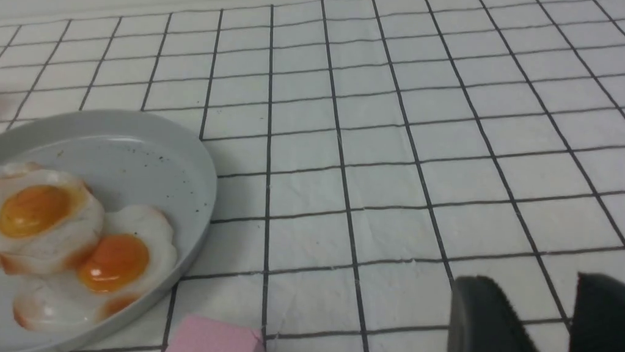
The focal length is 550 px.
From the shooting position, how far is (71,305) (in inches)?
10.96

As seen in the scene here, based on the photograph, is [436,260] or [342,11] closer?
[436,260]

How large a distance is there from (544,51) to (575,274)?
0.221 metres

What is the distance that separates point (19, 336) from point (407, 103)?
27.9 cm

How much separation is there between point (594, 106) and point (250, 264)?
0.260m

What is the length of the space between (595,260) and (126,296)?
24.1 centimetres

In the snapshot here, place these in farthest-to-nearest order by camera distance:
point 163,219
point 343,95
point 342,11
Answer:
point 342,11, point 343,95, point 163,219

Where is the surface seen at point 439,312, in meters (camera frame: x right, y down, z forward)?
(0.062, 0.066, 0.269)

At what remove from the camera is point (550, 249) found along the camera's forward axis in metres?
0.293

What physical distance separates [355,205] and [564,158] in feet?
0.444

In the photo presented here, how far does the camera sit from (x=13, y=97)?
43.8 cm

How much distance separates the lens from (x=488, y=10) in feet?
1.622

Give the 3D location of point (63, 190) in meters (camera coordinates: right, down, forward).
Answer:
(-0.145, 0.009, 0.324)

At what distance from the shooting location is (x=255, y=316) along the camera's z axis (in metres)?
0.274

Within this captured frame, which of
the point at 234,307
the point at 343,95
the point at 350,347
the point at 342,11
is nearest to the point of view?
the point at 350,347

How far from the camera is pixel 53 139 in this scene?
382 mm

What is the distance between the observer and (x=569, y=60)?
16.81 inches

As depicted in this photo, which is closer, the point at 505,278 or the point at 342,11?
the point at 505,278

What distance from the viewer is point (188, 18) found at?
20.55 inches

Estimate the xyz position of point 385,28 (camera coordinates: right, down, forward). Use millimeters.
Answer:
(63, -128, 483)

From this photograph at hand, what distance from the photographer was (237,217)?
325 millimetres

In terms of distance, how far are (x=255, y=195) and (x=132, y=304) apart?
0.332 ft

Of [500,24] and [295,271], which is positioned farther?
[500,24]
